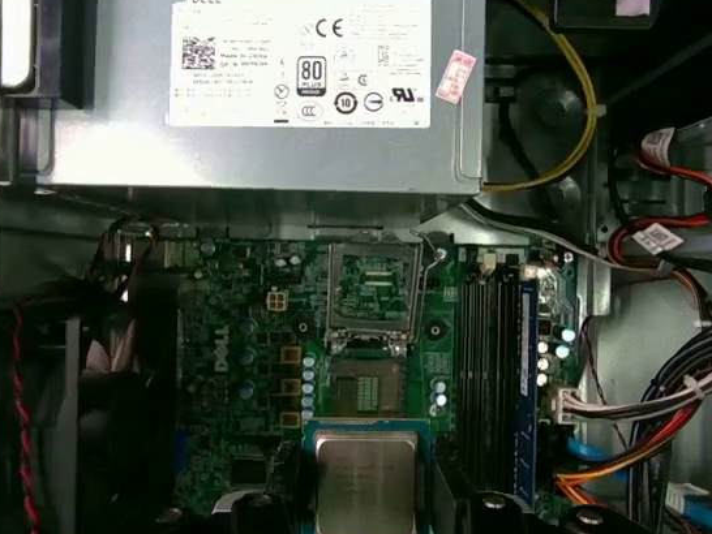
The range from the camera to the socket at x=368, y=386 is two hundred ninety-three millimetres.
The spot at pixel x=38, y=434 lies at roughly one hundred forty-nine millimetres from the camera.
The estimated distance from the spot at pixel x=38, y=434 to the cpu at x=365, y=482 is ninety-eight millimetres.
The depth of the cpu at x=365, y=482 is one hundred forty-nine millimetres.
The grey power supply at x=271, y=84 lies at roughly one hundred fifty-two millimetres from the camera.
